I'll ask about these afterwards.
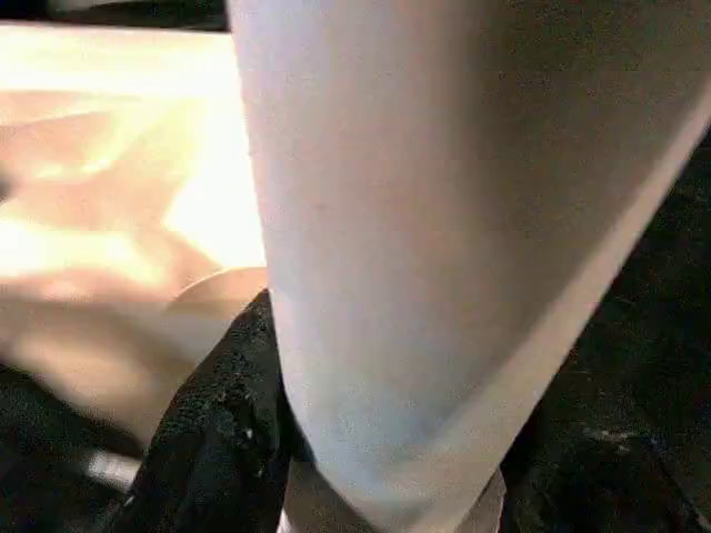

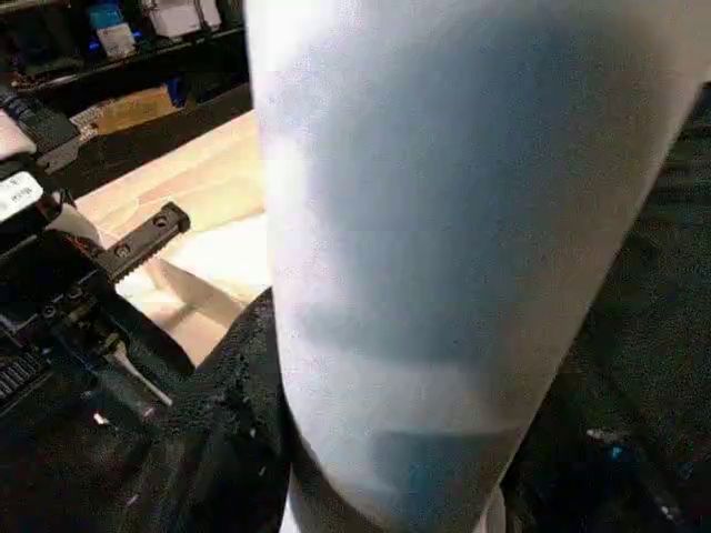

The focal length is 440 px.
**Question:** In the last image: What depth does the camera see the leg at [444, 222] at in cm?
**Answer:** 4.8 centimetres

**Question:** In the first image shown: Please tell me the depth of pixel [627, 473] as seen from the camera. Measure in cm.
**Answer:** 6.2 centimetres

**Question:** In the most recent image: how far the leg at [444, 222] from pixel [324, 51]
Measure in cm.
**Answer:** 2.1 centimetres

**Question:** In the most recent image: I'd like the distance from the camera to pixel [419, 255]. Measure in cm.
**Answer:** 5.1 centimetres

